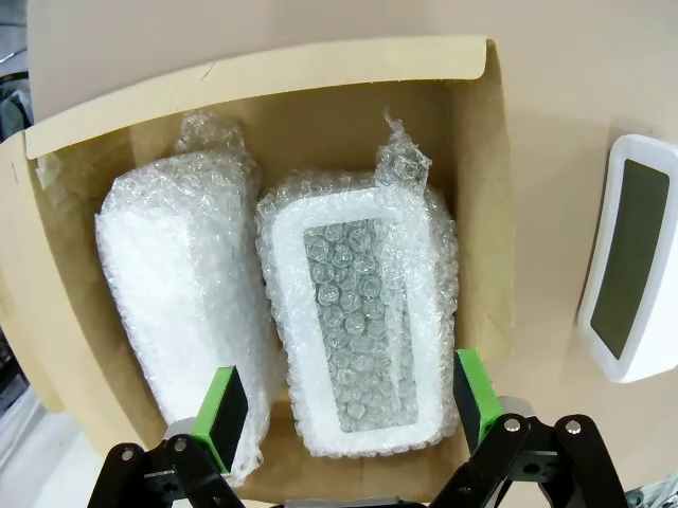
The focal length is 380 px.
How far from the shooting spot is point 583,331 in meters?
0.22

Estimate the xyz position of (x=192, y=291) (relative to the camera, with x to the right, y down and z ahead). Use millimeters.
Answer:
(-62, 13, 152)

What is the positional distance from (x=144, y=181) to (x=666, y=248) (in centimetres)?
23.1

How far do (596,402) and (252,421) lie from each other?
28.1 centimetres

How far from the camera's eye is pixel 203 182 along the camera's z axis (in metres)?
0.14

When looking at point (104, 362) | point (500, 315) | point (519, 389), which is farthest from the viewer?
point (519, 389)

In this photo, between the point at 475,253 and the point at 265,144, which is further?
the point at 265,144

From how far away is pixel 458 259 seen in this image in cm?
17.2

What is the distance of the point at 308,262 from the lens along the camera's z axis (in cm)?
16.1

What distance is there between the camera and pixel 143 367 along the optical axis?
17.3 centimetres

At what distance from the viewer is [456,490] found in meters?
0.07

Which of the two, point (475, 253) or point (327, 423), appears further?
point (327, 423)

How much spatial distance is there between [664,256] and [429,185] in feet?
0.42

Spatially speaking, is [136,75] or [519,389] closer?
[136,75]

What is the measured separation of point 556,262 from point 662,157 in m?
0.10

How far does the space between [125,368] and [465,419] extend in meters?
0.17

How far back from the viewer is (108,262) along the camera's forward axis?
0.15 meters

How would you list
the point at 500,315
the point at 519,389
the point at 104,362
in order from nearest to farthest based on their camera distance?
1. the point at 500,315
2. the point at 104,362
3. the point at 519,389

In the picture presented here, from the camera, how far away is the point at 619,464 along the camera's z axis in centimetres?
30.8

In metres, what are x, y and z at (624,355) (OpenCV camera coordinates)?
(0.157, 0.053, 0.168)

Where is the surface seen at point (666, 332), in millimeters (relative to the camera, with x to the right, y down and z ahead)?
(174, 39, 150)

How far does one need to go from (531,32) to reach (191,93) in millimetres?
172

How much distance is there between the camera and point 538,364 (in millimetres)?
250
